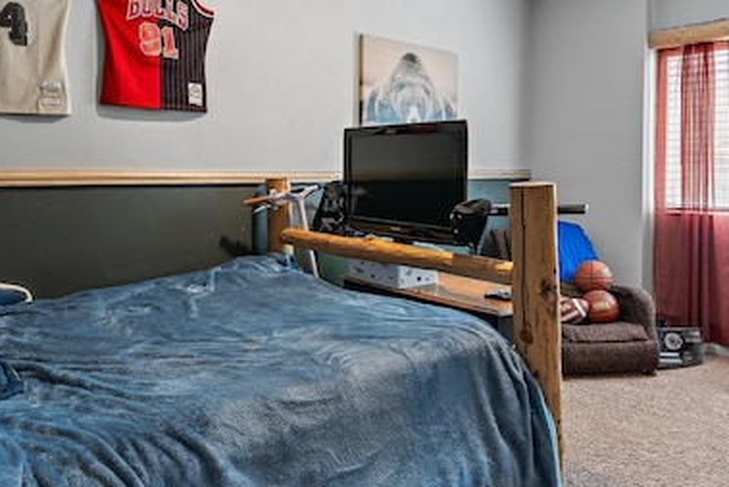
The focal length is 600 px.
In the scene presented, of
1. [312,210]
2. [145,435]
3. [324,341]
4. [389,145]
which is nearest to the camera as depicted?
[145,435]

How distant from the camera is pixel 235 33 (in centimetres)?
292

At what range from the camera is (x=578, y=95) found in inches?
176

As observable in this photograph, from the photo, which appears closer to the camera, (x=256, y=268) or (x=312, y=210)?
(x=256, y=268)

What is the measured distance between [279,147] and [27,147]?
1255mm

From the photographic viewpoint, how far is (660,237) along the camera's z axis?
422 cm

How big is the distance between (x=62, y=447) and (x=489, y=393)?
114 cm

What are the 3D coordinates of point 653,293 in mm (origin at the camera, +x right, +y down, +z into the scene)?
(1952, 320, 4283)

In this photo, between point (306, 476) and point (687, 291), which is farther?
point (687, 291)

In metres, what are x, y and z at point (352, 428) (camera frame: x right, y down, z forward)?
(-0.03, 0.44, 1.53)

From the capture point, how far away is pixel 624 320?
3.71 meters

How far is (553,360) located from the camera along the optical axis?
1.89 meters

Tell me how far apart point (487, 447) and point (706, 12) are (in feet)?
11.5

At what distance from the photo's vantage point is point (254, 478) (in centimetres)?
134

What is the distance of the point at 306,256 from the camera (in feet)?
9.78

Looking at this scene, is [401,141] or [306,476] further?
[401,141]

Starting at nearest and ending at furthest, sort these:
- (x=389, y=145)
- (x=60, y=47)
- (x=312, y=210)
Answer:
(x=60, y=47)
(x=389, y=145)
(x=312, y=210)

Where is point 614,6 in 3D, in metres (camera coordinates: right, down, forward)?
(1.76, -1.68, 4.22)

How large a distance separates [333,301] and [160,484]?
1.12m

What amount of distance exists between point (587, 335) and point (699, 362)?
0.83 metres

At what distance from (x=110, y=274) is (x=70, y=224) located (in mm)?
287

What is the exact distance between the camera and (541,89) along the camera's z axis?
467cm

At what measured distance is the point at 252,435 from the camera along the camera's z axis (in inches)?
52.7
